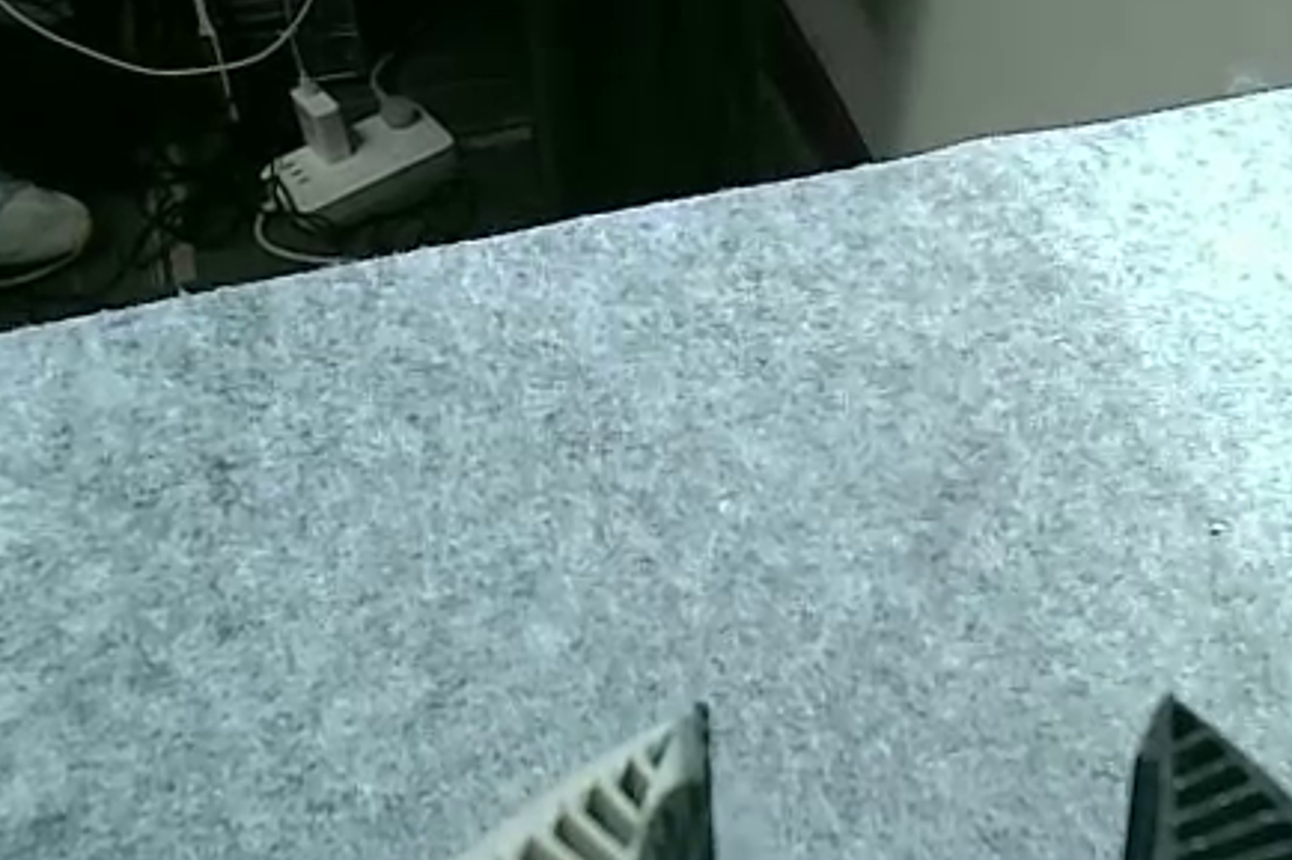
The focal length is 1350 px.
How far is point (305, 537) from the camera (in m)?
0.247
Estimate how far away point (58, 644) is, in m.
0.234
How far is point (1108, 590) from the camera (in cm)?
26.8
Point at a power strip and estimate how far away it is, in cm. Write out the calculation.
Position in the image: (397, 165)
Edges: (292, 204), (447, 134)
Size in the image = √((447 − 292)² + (204 − 134)²) = 170 px
Actual size ≈ 13.5 cm
Distance from the camera = focal length × actual size ÷ size in the image = 1350 × 13.5 ÷ 170 = 107.2 cm
